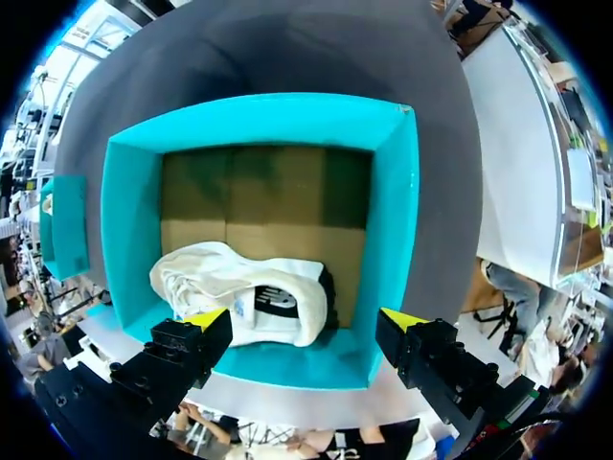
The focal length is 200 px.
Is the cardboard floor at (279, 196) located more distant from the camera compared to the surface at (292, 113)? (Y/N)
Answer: Y
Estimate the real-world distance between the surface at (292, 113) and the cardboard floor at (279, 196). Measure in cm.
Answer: approx 13.3cm
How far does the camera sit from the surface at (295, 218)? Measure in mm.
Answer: That's 289mm.
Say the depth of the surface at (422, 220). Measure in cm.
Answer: Roughly 28.2cm.
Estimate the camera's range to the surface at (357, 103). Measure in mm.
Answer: Roughly 139mm.
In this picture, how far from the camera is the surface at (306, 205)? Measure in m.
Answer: It's about 0.286m away.
